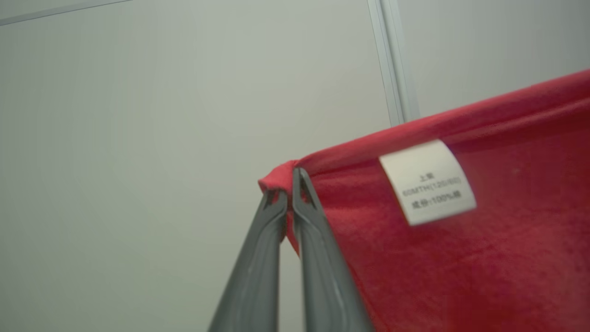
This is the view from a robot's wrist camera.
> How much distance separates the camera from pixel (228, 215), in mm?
475
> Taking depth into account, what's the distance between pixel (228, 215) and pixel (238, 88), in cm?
27.9
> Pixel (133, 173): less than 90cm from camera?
yes
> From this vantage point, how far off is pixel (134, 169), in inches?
19.1
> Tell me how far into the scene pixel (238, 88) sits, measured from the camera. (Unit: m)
0.504
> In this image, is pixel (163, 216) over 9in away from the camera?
yes
